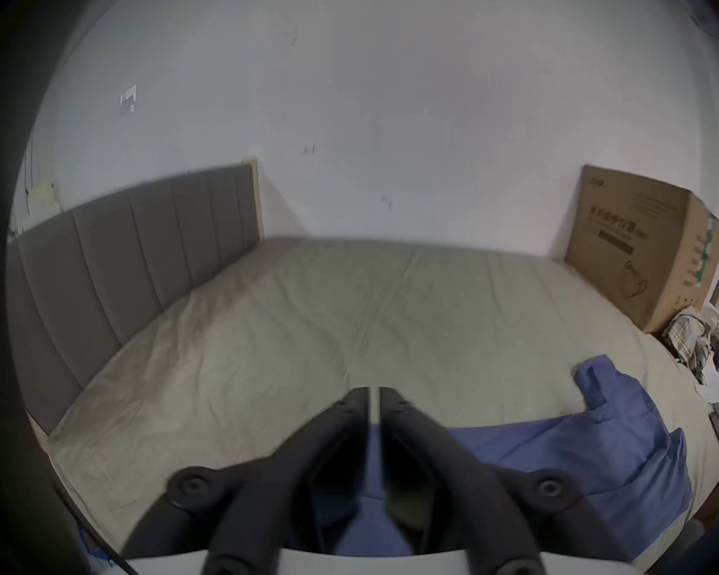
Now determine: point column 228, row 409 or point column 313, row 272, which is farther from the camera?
point column 313, row 272
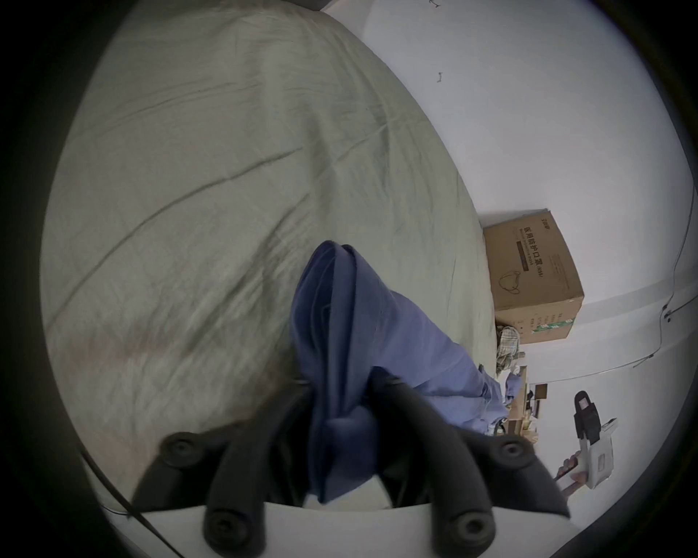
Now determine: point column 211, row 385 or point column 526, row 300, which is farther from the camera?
point column 526, row 300
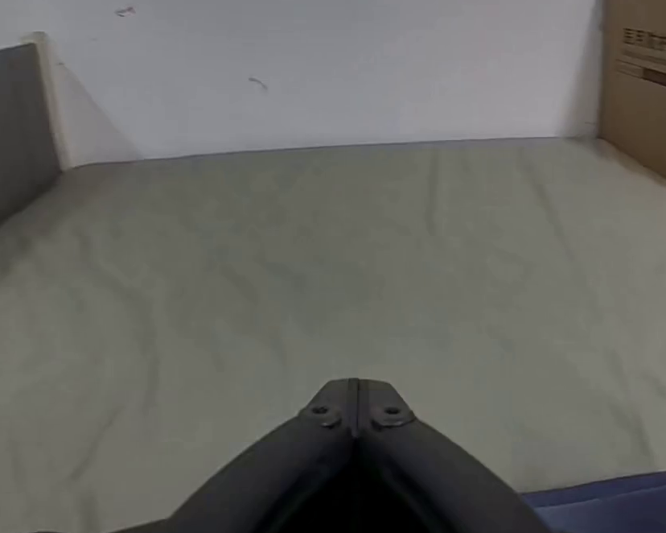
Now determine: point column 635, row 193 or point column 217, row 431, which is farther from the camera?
point column 635, row 193
